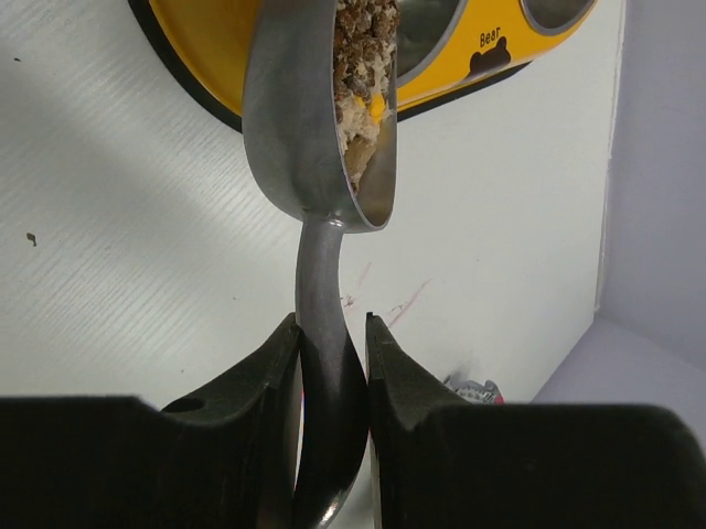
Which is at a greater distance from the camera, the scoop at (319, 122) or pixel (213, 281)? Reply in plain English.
Pixel (213, 281) is the more distant one.
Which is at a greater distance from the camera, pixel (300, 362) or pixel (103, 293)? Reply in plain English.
Pixel (103, 293) is the more distant one.
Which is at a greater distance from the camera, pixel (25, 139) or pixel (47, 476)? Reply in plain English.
Pixel (25, 139) is the more distant one.
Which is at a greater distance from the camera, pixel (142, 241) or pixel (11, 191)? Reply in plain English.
Pixel (142, 241) is the more distant one.
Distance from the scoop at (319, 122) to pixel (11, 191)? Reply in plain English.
6.1 in or so.
